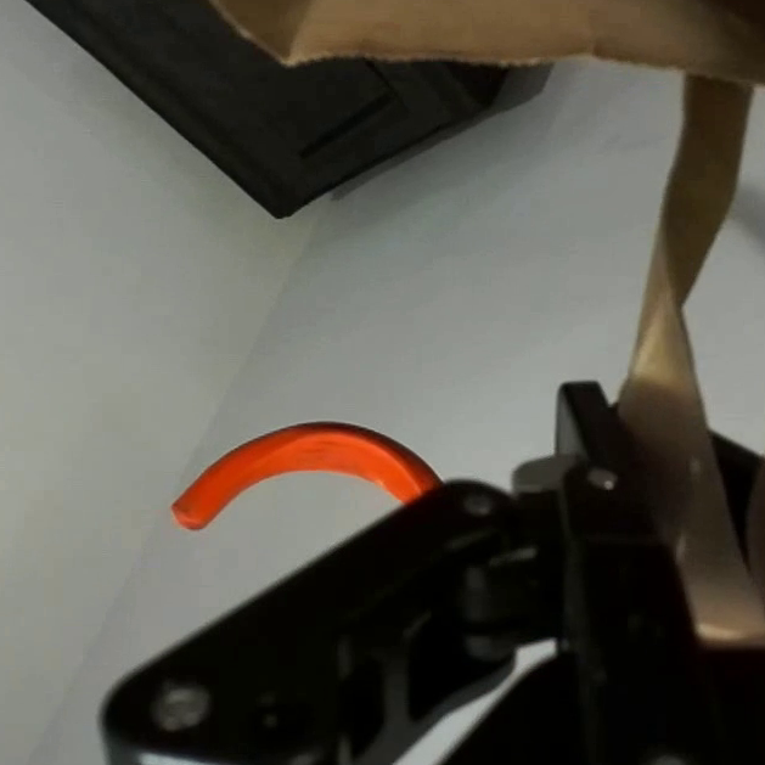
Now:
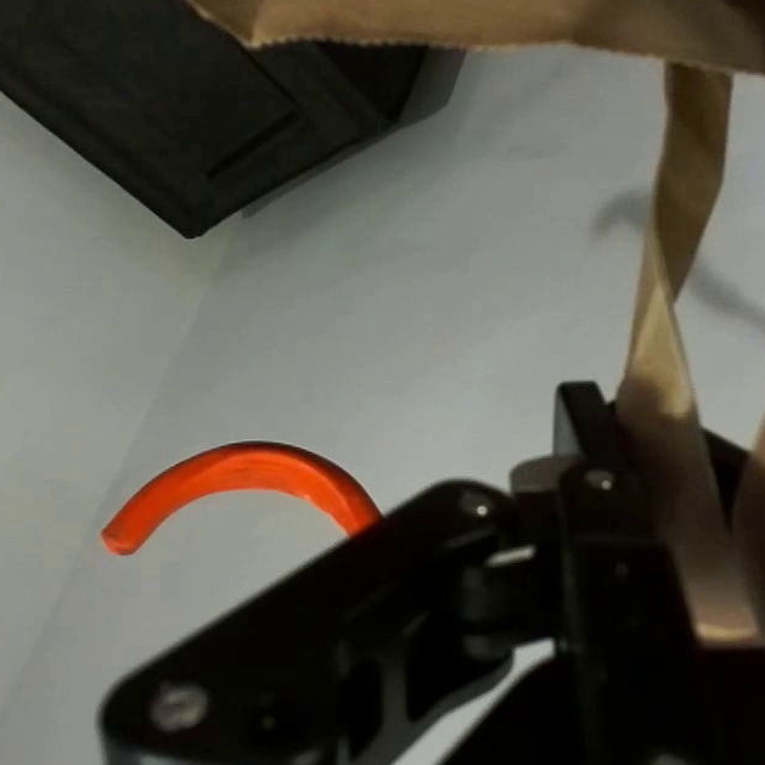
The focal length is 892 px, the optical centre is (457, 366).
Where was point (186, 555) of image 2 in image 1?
[258, 531]
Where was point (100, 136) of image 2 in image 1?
[197, 114]
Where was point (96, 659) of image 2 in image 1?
[167, 627]
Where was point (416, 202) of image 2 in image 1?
[505, 190]
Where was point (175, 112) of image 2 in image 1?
[271, 92]
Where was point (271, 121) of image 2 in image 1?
[364, 103]
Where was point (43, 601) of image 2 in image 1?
[121, 566]
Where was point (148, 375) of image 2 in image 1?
[233, 352]
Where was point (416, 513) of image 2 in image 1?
on the gripper
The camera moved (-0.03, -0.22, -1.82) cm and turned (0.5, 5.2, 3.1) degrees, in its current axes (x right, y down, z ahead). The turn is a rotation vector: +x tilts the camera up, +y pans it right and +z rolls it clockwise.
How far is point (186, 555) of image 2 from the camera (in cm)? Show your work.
Same point in image 1: (258, 531)
Lens distortion: small
Without the rotation = (258, 531) rotated by (-0.5, -5.2, -3.1) degrees = (180, 556)
Disparity in x = 180 − 186 = -6 px, too small to triangulate
Depth by eye ≈ 112.5 cm
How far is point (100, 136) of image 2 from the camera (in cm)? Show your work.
Same point in image 1: (197, 114)
Lens distortion: small
Without the rotation = (197, 114) rotated by (-0.5, -5.2, -3.1) degrees = (94, 132)
Disparity in x = 94 − 100 = -6 px, too small to triangulate
Depth by eye ≈ 133.9 cm
